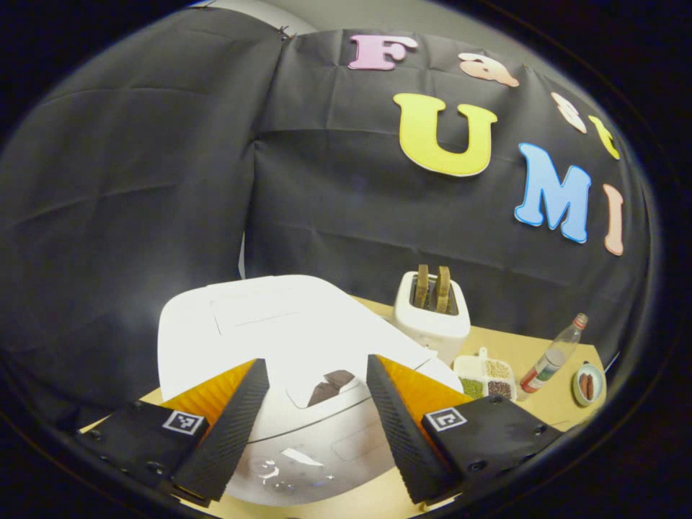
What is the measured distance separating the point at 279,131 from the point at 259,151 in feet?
0.411

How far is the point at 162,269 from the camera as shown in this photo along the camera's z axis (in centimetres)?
60.4

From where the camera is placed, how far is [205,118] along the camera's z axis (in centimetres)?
54.7

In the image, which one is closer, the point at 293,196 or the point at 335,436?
the point at 335,436

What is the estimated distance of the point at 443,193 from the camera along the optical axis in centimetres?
66.2

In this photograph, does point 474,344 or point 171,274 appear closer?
point 474,344

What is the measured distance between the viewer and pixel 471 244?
2.202 feet

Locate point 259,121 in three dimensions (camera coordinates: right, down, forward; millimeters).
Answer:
(-330, -655, 744)

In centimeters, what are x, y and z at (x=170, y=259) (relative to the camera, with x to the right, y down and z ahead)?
(-59.8, -0.4, 62.4)

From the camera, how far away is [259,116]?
0.729 metres

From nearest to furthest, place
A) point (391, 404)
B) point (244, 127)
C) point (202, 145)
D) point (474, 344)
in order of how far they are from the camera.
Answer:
point (391, 404), point (474, 344), point (202, 145), point (244, 127)

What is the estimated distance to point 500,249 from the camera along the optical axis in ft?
2.104

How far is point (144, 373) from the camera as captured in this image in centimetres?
55.4

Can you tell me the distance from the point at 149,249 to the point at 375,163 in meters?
0.814

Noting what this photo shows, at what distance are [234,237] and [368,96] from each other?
816mm

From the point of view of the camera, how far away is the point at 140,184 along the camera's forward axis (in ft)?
1.476

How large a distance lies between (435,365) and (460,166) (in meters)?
0.680

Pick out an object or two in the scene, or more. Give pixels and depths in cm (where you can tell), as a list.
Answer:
- small plate [588, 383]
- dark button [329, 388]
- clear bottle [553, 353]
- white rice cooker [283, 339]
- white toaster [432, 317]: 34.0 cm
